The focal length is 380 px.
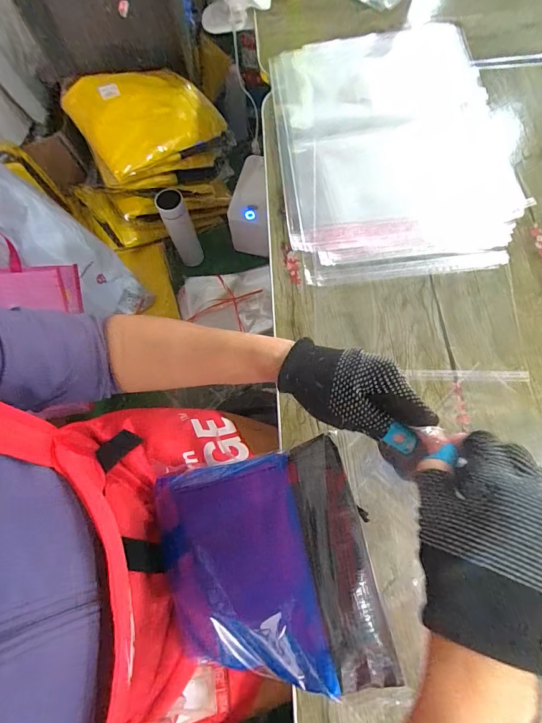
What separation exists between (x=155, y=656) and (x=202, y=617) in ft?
0.27

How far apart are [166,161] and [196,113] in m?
0.12

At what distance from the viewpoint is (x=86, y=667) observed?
0.740ft

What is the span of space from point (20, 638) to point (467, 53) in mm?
911

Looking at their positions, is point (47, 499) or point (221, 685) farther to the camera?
point (221, 685)

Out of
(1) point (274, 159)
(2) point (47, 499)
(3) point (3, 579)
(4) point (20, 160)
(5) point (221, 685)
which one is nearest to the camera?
(3) point (3, 579)

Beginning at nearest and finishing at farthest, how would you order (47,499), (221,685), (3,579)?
(3,579)
(47,499)
(221,685)

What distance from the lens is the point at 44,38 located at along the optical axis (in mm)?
794

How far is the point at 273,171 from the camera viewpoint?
2.071ft

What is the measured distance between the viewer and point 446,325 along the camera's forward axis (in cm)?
48.8

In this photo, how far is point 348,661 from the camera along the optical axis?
284 mm

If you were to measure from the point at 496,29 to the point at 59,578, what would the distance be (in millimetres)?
973

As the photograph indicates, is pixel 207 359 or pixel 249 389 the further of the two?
pixel 249 389

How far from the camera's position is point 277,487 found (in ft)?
1.16

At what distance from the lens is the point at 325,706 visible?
1.210 ft

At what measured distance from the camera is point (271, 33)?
0.78 metres

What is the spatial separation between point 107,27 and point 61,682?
111.9cm

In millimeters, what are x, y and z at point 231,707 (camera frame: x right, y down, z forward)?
(-44, 386, 425)

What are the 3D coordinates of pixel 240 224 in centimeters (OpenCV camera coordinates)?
(-7.4, -33.7, 93.5)

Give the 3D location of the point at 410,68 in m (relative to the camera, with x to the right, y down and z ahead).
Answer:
(0.224, -0.472, 0.613)

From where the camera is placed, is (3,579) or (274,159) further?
(274,159)

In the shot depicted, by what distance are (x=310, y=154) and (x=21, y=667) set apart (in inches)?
25.00

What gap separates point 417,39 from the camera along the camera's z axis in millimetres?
635
